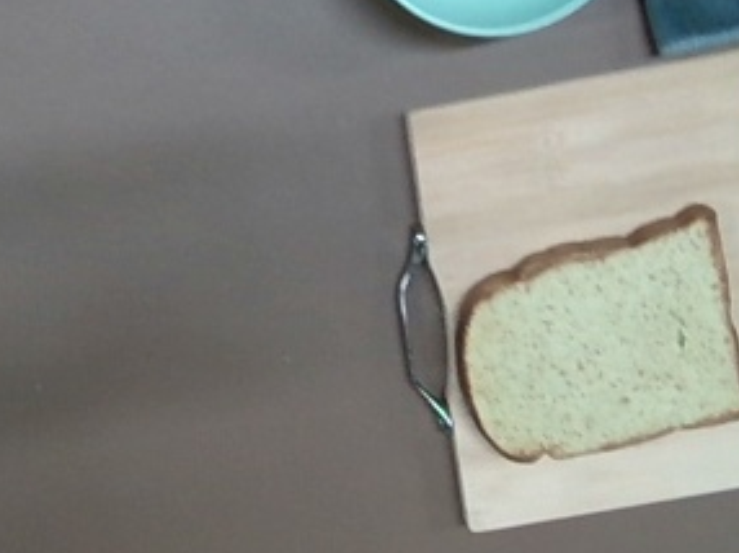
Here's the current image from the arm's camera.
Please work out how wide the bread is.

14.3 cm

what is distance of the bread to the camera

52.4 cm

